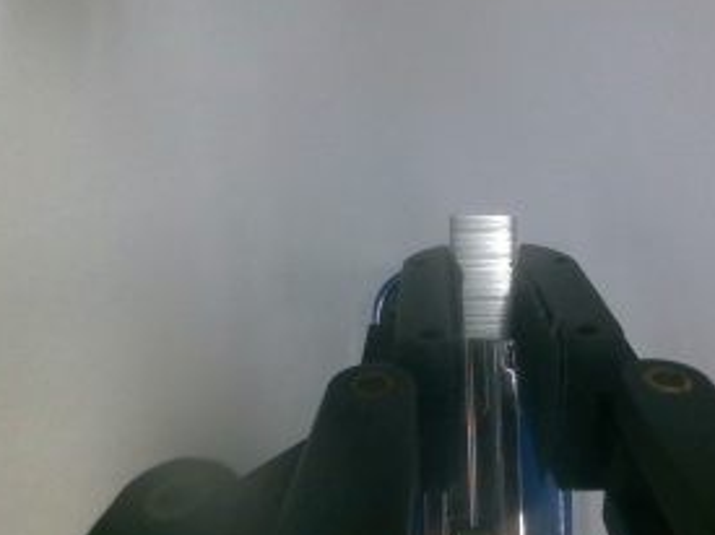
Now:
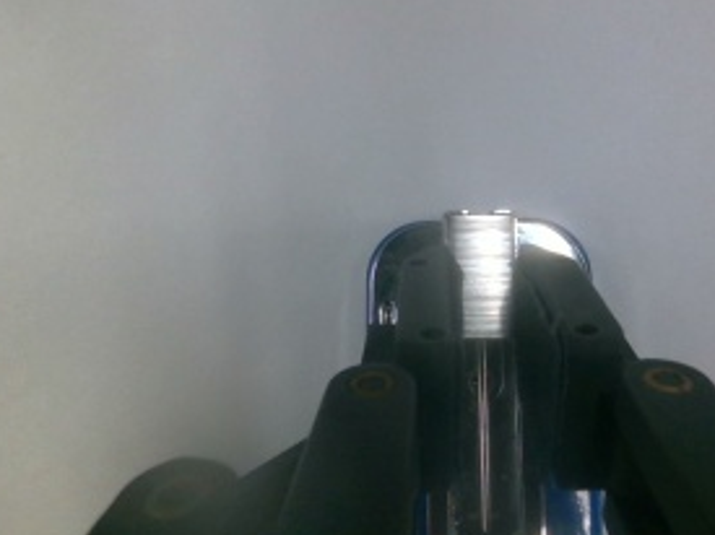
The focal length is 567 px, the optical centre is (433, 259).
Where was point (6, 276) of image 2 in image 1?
[58, 311]
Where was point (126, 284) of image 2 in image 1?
[156, 316]
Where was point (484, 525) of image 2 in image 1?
[473, 524]
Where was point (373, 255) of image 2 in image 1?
[378, 294]
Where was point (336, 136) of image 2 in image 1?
[344, 185]
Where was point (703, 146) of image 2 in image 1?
[659, 200]
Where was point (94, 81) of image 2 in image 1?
[136, 141]
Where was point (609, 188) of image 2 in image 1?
[580, 235]
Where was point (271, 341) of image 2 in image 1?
[291, 367]
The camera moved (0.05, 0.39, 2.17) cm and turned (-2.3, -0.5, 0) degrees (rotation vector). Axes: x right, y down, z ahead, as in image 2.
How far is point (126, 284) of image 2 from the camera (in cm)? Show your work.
In image 1: (156, 316)
Lens distortion: small
Without the rotation = (156, 316) rotated by (2.3, 0.5, 0) degrees = (163, 293)
Disparity in x = 163 - 126 = 37 px
Pixels from centre = 163 - 433 = -270 px
Depth = (focal length * move right - pixels from centre * move ahead) / disparity = (567 * 0.05 - (-270) * 2.17) / 37 = (28.35 - (-585.9)) / 37 = 614.25 / 37 = 16.6 cm
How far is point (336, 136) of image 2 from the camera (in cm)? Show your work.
In image 1: (344, 185)
Lens distortion: small
Without the rotation = (344, 185) rotated by (2.3, 0.5, 0) degrees = (349, 162)
Disparity in y = 162 - 136 = 26 px
Pixels from centre = 162 - 259 = -97 px
Depth = (focal length * move down - pixels from centre * move ahead) / disparity = (567 * 0.39 - (-97) * 2.17) / 26 = (221.13 - (-210.49)) / 26 = 431.62 / 26 = 16.6 cm
